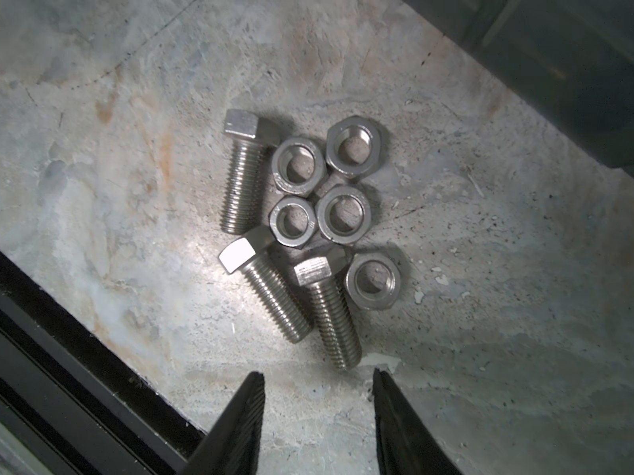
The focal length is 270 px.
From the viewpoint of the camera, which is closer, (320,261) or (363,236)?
(320,261)

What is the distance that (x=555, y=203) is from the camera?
0.117 metres

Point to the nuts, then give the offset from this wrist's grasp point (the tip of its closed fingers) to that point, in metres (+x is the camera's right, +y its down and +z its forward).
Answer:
(343, 214), offset (0.014, -0.059, 0.026)

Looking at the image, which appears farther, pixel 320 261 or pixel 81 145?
pixel 81 145

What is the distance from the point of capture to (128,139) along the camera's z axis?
0.460 feet

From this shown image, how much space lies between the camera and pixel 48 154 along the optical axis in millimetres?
146

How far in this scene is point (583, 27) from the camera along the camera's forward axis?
7.6 cm

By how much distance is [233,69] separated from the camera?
0.132 m

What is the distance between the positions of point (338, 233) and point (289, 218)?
0.090 ft

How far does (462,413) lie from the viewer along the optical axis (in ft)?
0.407

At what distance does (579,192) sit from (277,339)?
0.149 meters

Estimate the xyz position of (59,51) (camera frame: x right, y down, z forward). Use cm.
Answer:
(-14.0, -9.5, 14.4)

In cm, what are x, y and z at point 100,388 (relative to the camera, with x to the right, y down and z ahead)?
(-11.6, 7.6, 14.4)

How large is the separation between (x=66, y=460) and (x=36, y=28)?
0.729 ft

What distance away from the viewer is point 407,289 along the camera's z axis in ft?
0.411

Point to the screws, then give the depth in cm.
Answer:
(331, 313), 11.5 cm

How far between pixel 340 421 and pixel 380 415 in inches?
2.12

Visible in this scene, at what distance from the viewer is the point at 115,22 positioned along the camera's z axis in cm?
13.9
